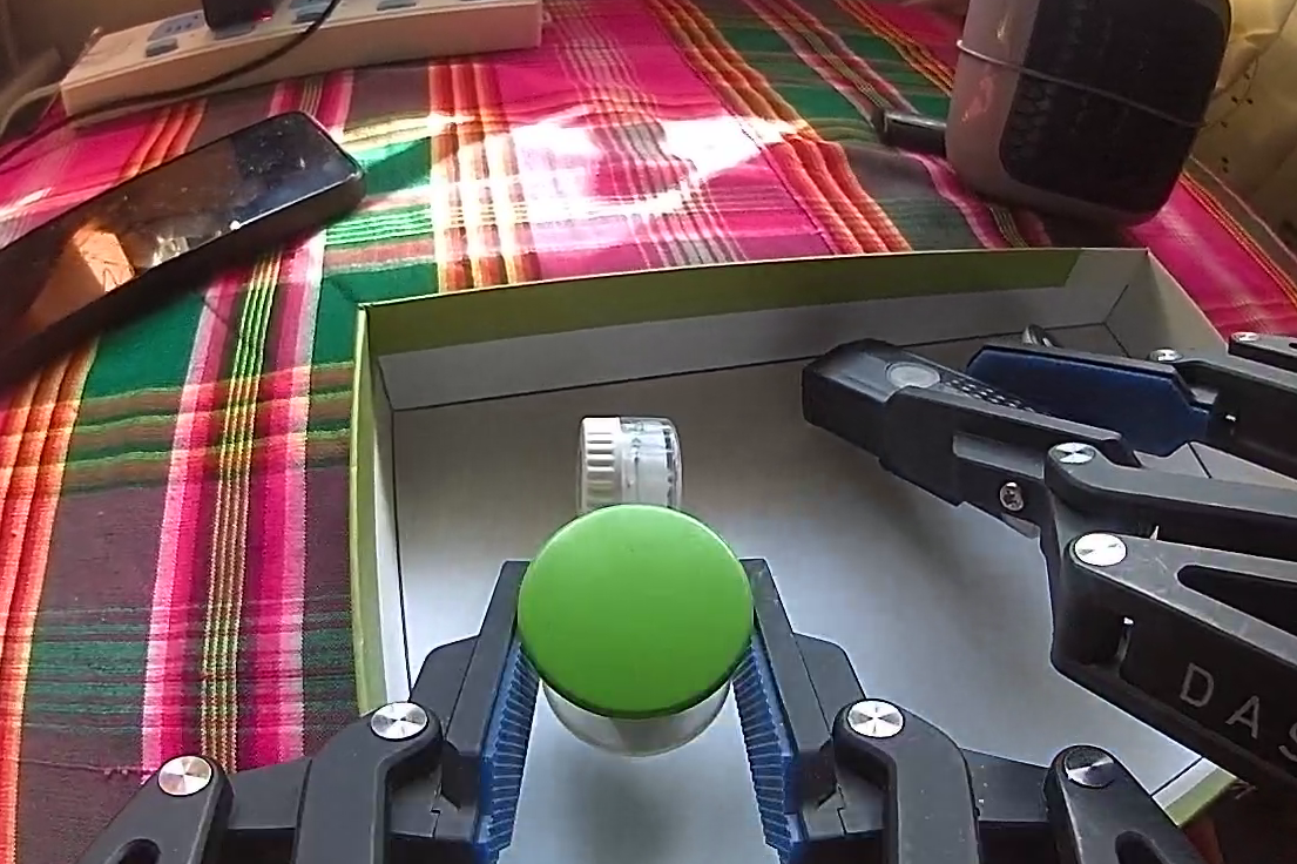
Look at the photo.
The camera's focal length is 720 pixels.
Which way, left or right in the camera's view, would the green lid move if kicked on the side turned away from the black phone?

left

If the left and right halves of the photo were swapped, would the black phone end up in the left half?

no

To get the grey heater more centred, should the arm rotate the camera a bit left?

no

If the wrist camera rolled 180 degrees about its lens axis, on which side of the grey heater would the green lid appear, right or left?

right

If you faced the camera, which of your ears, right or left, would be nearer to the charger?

right

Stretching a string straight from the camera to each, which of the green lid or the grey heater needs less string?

the green lid

